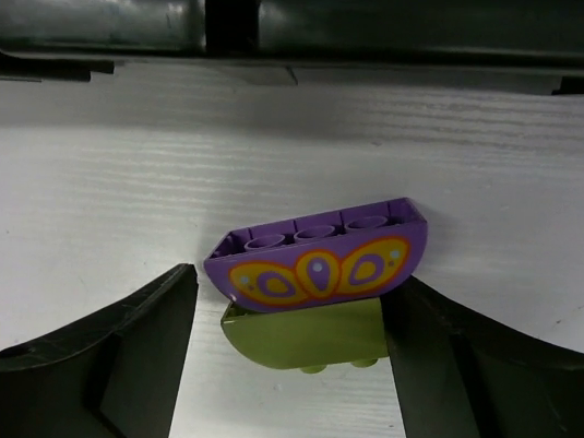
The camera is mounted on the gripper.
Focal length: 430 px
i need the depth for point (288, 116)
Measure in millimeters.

141 millimeters from the camera.

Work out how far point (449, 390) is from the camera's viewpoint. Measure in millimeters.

83 millimeters from the camera.

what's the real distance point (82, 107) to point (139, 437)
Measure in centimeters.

approx 10.8 centimeters

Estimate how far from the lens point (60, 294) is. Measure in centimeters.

Close to 16.6 centimeters.

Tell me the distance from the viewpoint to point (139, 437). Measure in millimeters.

I'd estimate 96 millimeters.

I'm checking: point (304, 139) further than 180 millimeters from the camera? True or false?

False

